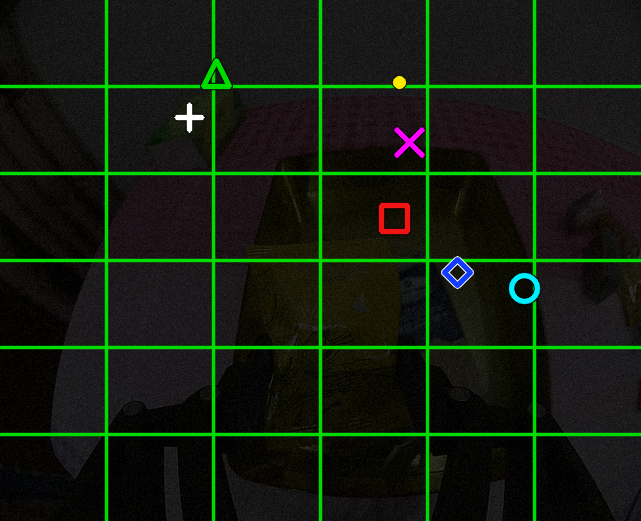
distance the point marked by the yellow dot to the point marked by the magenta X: 0.136 meters
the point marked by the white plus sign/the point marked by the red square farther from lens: the point marked by the white plus sign
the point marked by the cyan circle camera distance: 0.136 meters
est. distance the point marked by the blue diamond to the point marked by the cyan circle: 0.060 meters
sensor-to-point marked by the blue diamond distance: 0.191 meters
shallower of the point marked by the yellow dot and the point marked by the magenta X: the point marked by the magenta X
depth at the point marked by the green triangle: 0.347 meters
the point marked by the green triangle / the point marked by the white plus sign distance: 0.131 meters
